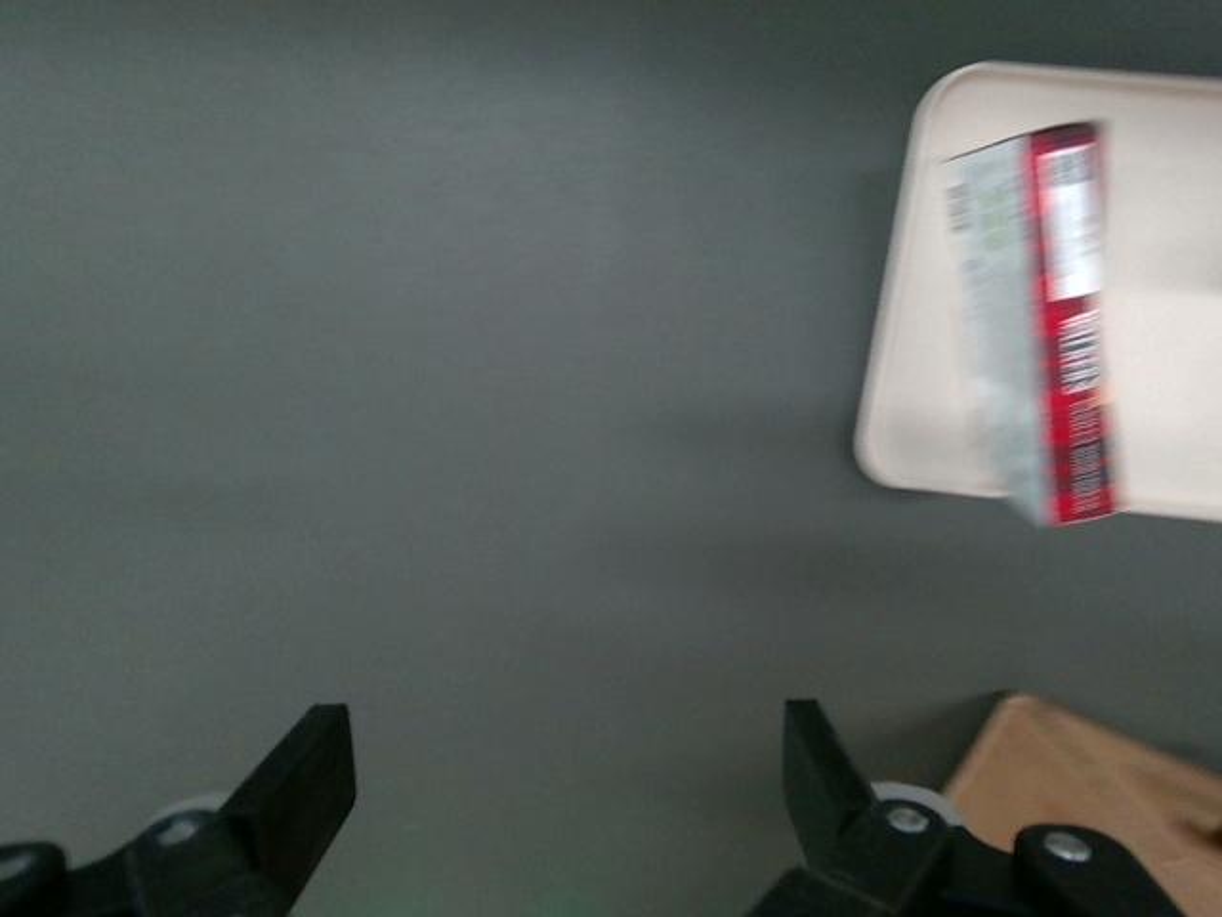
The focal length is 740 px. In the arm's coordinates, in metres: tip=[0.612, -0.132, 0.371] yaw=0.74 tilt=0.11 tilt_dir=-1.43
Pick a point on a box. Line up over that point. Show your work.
Box: pixel (1045, 325)
Going straight down, the gripper lands at: (629, 408)
Offset right in the picture ≈ 0.221 m
Offset up in the picture ≈ 0.065 m
Picture right, in the arm's axes = (cos(yaw), sin(yaw)) = (cos(0.74), sin(0.74)) = (0.738, 0.674)
Picture up, in the arm's axes = (-sin(yaw), cos(yaw)) = (-0.674, 0.738)
Move = offset right × picture right + offset up × picture up = 0.221 × (0.738, 0.674) + 0.065 × (-0.674, 0.738) = (0.119, 0.197) m
Goal = tip + move = (0.612, -0.132) + (0.119, 0.197) = (0.731, 0.065) m
Length of the move = √(0.119² + 0.197²) = 0.230 m
Lined up before the move (within 0.02 m)? 0.230 ≥ 0.02, so no
